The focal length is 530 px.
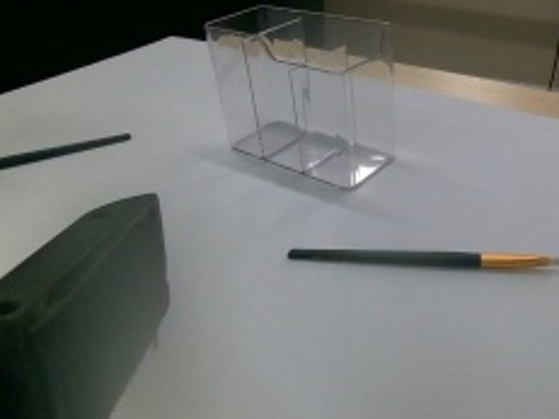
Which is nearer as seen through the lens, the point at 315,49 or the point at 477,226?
the point at 477,226

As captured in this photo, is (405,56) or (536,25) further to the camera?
(405,56)

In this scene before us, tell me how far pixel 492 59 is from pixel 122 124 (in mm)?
1333

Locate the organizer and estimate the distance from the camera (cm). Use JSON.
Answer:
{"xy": [310, 95], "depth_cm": 33.4}

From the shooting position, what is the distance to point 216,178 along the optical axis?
40.0 centimetres

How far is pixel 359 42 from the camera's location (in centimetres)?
34.8

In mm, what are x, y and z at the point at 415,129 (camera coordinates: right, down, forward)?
(111, -65, 418)

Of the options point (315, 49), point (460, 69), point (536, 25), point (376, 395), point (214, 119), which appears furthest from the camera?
point (460, 69)

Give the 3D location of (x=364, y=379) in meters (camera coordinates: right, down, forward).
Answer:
(0.038, 0.075, 0.233)

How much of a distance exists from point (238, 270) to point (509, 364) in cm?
15.4

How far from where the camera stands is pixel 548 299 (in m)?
0.251

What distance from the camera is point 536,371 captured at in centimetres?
21.9

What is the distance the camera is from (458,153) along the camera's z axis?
37.7 centimetres

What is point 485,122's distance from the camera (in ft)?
1.350

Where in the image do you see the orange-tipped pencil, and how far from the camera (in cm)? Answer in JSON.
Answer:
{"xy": [419, 255], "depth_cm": 28.5}

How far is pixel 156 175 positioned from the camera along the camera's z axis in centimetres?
41.5

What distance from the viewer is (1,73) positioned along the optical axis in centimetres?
96.4

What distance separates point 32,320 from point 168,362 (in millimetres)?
208

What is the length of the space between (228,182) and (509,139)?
21.6 centimetres
